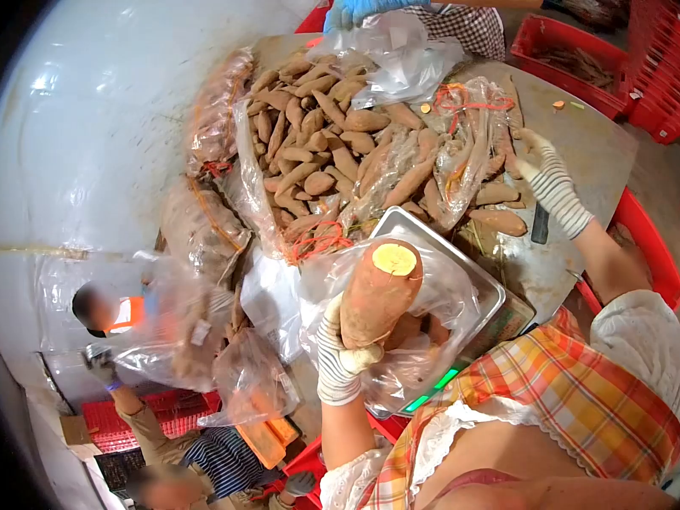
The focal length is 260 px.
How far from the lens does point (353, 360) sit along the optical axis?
0.830ft

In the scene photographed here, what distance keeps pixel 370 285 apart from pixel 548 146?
0.324m

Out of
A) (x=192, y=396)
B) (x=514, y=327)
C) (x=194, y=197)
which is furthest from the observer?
(x=192, y=396)

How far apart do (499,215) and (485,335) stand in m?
0.215

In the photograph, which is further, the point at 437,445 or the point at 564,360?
the point at 437,445

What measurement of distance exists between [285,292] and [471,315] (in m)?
0.595

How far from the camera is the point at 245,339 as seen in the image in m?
0.831

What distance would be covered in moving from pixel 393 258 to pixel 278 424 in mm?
796

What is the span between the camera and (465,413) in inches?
7.67

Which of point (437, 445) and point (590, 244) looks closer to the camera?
point (437, 445)

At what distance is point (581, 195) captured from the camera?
32.5cm

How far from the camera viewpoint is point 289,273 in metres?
0.779

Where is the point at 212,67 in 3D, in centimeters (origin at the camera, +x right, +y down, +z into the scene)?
(-65.1, -89.5, 90.8)

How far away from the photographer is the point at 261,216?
0.704 metres

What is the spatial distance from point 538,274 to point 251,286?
811 millimetres

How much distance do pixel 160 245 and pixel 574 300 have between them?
2369 mm

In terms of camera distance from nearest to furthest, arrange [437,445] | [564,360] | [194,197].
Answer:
[564,360] → [437,445] → [194,197]

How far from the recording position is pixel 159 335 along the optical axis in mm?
1244

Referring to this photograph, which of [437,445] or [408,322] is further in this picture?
[408,322]

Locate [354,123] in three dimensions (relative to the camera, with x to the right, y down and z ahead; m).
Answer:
(0.029, -0.315, 0.570)

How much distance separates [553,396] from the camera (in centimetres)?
13.5

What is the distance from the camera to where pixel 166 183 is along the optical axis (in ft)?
4.202

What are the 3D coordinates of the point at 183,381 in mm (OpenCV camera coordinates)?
(-378, 293, 482)
